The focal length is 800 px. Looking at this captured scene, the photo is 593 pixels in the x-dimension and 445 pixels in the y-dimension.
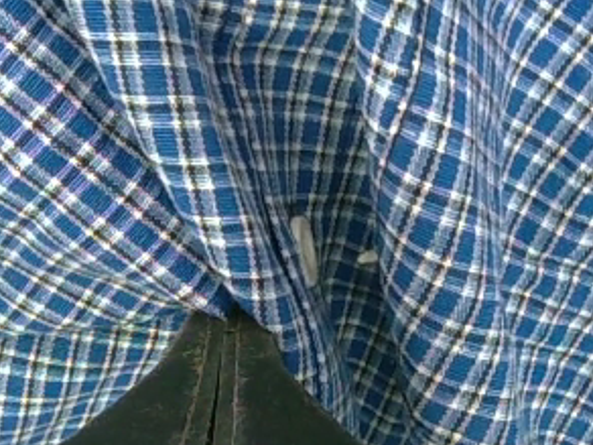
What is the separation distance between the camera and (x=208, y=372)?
0.106 meters

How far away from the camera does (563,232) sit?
149 millimetres

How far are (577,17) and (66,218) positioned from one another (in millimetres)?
89

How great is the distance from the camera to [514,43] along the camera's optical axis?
0.437 ft

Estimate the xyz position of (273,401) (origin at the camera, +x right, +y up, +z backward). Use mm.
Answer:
(-3, -21, -95)

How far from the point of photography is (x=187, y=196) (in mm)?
121

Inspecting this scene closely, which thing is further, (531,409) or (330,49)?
(531,409)

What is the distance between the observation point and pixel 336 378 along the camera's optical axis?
146 mm

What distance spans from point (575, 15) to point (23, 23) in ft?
0.288

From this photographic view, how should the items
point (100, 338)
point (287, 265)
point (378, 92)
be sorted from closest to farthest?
point (378, 92) → point (287, 265) → point (100, 338)

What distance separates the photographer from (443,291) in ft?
0.404

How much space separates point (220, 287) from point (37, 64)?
4.7 centimetres

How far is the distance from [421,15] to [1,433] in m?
0.117

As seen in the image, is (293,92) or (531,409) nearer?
(293,92)

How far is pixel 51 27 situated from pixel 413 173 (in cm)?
5.9

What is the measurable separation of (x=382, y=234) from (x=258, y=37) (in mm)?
39

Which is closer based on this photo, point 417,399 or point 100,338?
point 417,399

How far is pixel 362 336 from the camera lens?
0.154 meters

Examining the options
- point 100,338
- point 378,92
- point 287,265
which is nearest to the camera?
point 378,92

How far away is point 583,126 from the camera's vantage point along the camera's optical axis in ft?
0.446

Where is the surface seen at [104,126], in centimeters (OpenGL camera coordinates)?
(-3.0, 1.5, -12.4)

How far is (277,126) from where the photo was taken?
13.9 centimetres

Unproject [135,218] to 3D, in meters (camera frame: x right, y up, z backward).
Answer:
(-0.026, 0.001, -0.128)
